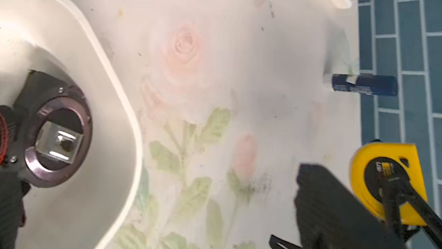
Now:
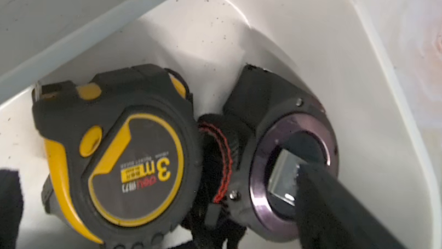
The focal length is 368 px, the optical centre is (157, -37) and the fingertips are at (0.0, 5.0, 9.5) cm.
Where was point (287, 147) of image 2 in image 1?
[51, 120]
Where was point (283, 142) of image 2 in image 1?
[49, 117]
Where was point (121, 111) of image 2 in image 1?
out of view
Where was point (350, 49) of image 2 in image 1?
[84, 49]
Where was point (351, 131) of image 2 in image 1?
[98, 107]
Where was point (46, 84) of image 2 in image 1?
out of view
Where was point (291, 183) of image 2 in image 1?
[54, 144]
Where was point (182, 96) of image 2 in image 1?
out of view
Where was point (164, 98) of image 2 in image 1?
out of view
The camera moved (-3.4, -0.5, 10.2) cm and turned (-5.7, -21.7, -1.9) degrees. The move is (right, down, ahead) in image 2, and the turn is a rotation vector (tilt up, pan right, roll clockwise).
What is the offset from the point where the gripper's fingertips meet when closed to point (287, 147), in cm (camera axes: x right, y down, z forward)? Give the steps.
Same point in image 1: (51, 120)
Lens distortion: small
Corrected for the turn = (51, 120) rotated by (5.7, 21.7, 1.9) degrees = (190, 72)
Disparity in x = 190 - 287 = -97 px
Pixels from centre = 190 - 157 = 33 px
Depth = (focal length * move right - pixels from centre * move ahead) / disparity = (368 * (-3.4) - 33 * 10.2) / (-97) = (-1251.2 - 336.6) / (-97) = -1587.8 / (-97) = 16.4 cm
Right of the camera: about 5.8 cm
Down from the camera: about 7.7 cm
Offset = (right, down, depth) - fingertips = (5.8, 7.7, 16.4) - (0.0, 5.0, 9.5) = (5.8, 2.7, 6.9) cm
Would closing now pinch that exact spot? no
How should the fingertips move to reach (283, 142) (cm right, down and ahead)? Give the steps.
Same point in image 1: (49, 117)
Lens distortion: small
Corrected for the turn = (49, 117) rotated by (5.7, 21.7, 1.9) degrees = (189, 69)
Disparity in x = 189 - 283 = -94 px
Pixels from centre = 189 - 157 = 32 px
Depth = (focal length * move right - pixels from centre * move ahead) / disparity = (368 * (-3.4) - 32 * 10.2) / (-94) = (-1251.2 - 326.4) / (-94) = -1577.6 / (-94) = 16.8 cm
Right of the camera: about 5.8 cm
Down from the camera: about 7.6 cm
Offset = (right, down, depth) - fingertips = (5.8, 7.6, 16.8) - (0.0, 5.0, 9.5) = (5.8, 2.6, 7.3) cm
Would closing now pinch that exact spot? no
